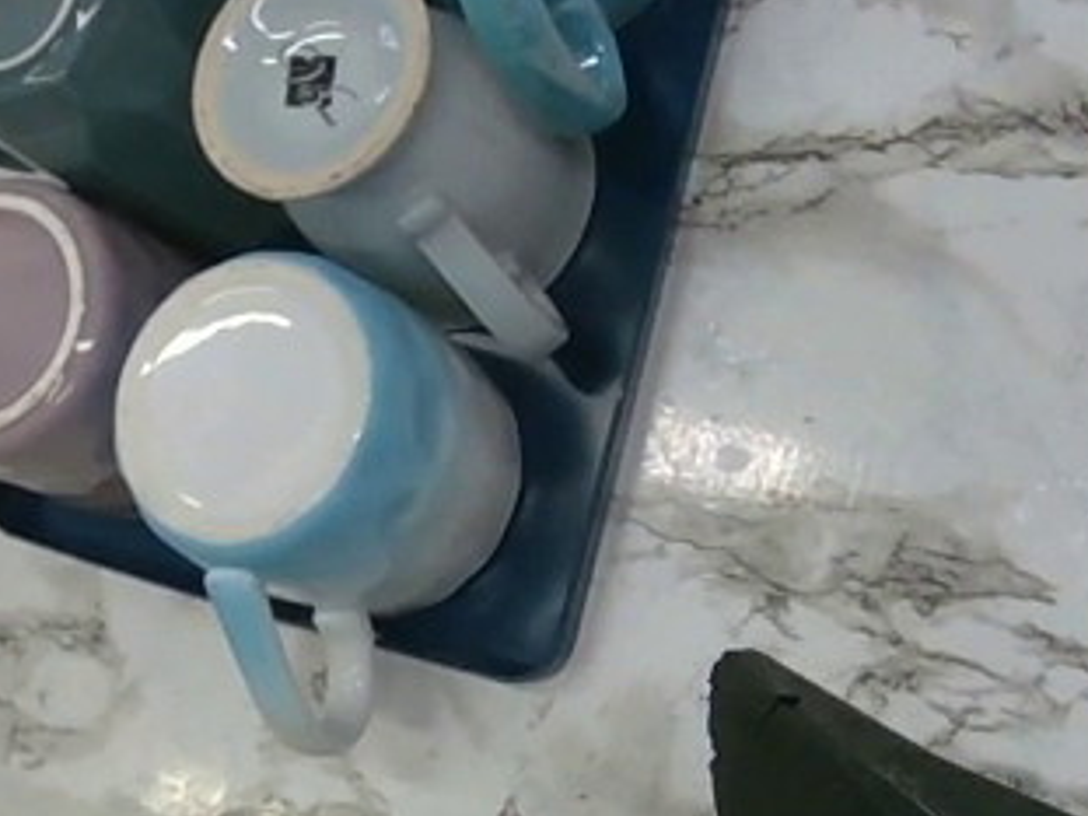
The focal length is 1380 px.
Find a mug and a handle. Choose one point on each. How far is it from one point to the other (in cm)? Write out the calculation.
Mug: pixel (313, 446), depth ~ 32.7 cm
Handle: pixel (554, 54), depth ~ 33.4 cm
Difference across the image ~ 11.2 cm
Depth difference = 33.4 - 32.7 = 0.7 cm
Distance = sqrt(difference across the image**2 + depth difference**2) = sqrt(11.2**2 + 0.7**2) = 11.2 cm
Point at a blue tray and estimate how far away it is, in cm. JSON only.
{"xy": [509, 628], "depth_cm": 39.5}
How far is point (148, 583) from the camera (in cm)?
45.3
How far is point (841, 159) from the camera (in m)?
0.373
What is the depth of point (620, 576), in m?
0.386
